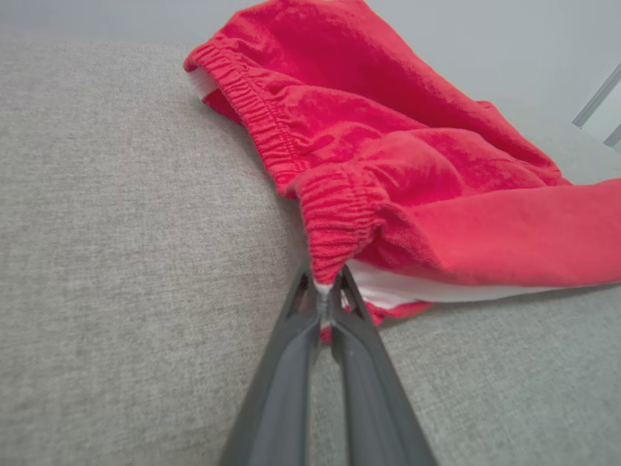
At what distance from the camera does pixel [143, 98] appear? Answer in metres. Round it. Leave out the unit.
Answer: 0.18
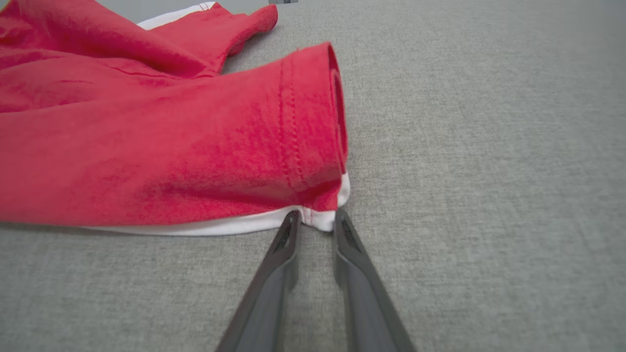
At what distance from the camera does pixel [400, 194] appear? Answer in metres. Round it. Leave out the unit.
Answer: 0.10
